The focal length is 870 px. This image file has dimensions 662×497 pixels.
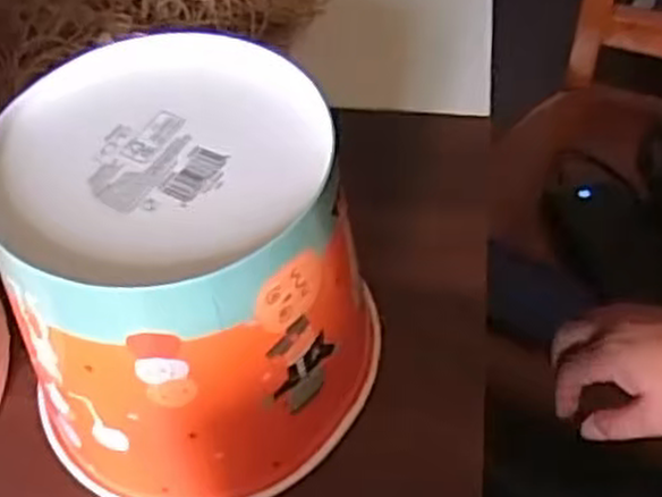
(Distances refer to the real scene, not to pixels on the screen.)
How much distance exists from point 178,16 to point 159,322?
1.019 feet

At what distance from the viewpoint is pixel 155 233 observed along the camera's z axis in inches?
11.82

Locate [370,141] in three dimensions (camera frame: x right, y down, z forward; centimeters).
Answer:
(2.2, -6.1, 49.4)

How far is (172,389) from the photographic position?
309mm

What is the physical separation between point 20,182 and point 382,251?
0.650ft

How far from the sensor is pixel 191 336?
0.290 meters

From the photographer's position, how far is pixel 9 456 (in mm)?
391

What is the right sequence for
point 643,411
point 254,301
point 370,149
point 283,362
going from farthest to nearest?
point 643,411, point 370,149, point 283,362, point 254,301

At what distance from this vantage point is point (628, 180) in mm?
862

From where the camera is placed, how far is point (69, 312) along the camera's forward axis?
286 millimetres

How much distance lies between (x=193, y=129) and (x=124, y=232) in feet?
0.175

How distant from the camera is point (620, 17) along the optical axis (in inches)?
36.52

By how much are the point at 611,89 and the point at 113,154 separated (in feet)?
2.514

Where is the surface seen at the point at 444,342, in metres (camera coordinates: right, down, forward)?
(0.054, 0.044, 0.416)

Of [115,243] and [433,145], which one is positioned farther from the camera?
[433,145]

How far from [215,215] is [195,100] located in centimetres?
6.1

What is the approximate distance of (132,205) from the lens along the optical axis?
0.309 metres

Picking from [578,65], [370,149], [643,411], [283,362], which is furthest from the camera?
[578,65]

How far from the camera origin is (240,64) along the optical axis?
1.136 ft

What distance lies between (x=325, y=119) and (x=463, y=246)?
159 millimetres

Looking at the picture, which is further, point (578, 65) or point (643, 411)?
point (578, 65)

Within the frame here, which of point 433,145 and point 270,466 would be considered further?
point 433,145

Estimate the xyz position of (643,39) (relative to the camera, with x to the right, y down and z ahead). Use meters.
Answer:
(0.332, -0.223, 0.933)
